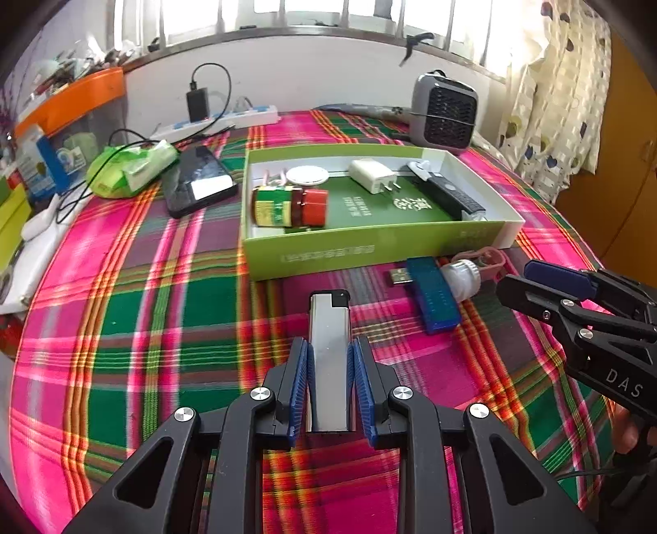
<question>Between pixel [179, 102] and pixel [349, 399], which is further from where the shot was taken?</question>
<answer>pixel [179, 102]</answer>
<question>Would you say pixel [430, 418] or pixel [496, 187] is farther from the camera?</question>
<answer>pixel [496, 187]</answer>
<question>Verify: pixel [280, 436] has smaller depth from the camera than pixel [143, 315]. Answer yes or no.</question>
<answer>yes</answer>
